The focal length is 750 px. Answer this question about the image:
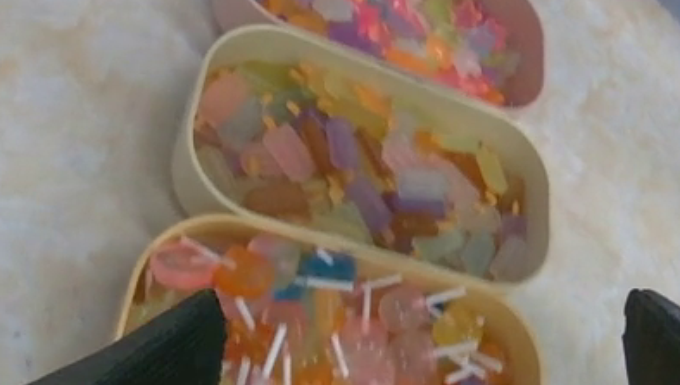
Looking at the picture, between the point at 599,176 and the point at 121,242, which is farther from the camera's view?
the point at 599,176

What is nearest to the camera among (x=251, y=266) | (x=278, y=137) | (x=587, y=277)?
(x=251, y=266)

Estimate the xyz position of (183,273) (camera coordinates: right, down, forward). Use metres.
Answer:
(-0.059, 0.031, 0.293)

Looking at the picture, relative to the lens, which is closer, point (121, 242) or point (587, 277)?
point (121, 242)

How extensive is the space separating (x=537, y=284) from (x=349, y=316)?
0.138 meters

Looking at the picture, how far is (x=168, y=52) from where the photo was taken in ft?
1.254

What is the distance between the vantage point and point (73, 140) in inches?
13.55

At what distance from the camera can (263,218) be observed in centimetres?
31.4

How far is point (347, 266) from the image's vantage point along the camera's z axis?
32.8 centimetres

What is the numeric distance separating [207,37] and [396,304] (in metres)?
0.170

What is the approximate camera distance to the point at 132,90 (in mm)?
366

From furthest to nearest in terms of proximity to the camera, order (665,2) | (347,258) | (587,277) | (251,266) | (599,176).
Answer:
(665,2) → (599,176) → (587,277) → (347,258) → (251,266)

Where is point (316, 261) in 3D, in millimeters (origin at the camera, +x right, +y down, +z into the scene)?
(-9, 30, 322)

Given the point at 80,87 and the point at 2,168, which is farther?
the point at 80,87

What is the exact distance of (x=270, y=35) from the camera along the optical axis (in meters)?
0.359

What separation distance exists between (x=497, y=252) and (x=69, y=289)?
7.98 inches

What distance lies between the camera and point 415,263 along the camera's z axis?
0.336m

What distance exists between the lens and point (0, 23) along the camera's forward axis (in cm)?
35.4

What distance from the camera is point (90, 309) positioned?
31.8 cm

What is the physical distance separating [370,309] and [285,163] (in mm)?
77

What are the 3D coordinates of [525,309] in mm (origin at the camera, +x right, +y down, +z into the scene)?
(104, 66, 406)

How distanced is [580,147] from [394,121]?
0.163 metres

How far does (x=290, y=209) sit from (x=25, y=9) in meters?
0.155
